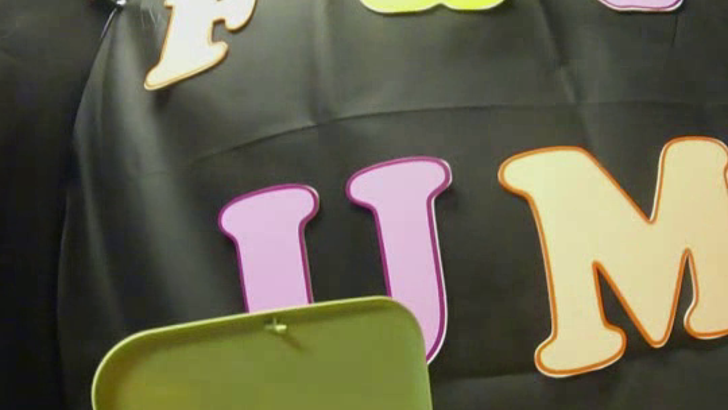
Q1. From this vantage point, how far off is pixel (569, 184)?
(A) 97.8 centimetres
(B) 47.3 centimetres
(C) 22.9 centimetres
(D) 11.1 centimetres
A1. B

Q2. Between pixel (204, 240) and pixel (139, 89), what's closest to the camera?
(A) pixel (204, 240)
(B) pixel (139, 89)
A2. A

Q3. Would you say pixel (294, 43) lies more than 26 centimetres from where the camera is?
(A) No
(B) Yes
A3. B

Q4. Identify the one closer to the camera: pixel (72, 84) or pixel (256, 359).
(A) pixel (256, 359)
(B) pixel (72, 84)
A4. A

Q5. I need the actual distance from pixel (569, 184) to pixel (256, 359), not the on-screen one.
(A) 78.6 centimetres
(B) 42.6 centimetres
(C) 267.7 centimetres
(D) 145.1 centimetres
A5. B

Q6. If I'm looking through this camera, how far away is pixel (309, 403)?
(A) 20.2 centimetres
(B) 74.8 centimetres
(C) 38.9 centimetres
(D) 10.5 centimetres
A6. A

